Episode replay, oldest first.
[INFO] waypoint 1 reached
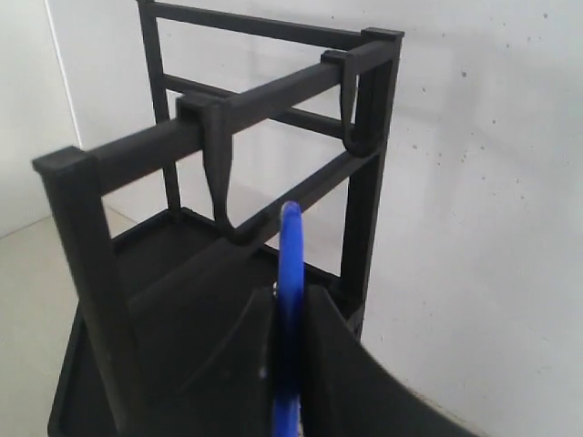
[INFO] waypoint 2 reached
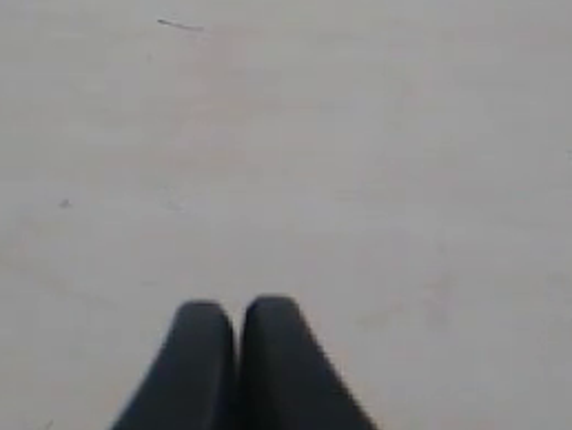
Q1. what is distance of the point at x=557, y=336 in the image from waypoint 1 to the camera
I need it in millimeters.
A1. 373 mm

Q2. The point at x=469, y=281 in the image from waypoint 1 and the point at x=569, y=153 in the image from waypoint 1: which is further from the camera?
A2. The point at x=469, y=281 in the image from waypoint 1

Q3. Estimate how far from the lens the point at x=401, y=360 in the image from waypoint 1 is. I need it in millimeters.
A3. 499 mm

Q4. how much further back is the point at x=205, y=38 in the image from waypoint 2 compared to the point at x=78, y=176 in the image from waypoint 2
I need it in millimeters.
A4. 64 mm

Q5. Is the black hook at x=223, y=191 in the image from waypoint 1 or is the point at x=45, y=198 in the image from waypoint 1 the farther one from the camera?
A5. The point at x=45, y=198 in the image from waypoint 1

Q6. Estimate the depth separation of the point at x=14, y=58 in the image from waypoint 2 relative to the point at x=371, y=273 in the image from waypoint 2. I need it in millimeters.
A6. 103 mm

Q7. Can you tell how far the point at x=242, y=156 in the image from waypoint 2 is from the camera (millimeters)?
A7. 413 mm

